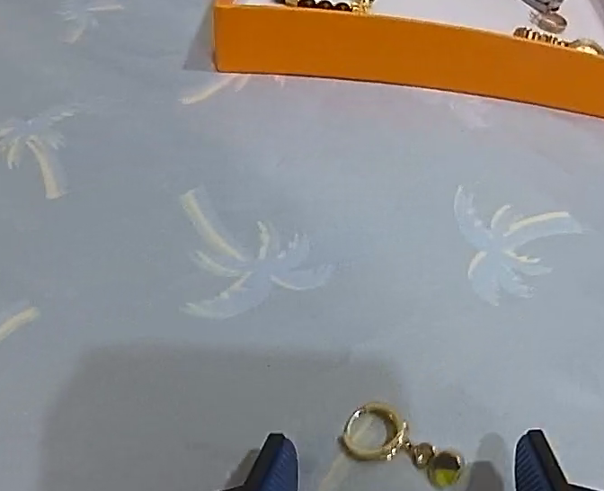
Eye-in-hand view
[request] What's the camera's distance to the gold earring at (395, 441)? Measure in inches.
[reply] 4.9 inches
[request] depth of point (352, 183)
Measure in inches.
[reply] 7.0 inches
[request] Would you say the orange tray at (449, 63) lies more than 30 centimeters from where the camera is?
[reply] No
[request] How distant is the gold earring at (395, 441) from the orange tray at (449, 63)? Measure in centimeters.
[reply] 14.5 centimeters
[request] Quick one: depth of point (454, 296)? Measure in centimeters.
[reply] 15.3 centimeters
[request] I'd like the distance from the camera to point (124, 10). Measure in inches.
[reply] 9.7 inches
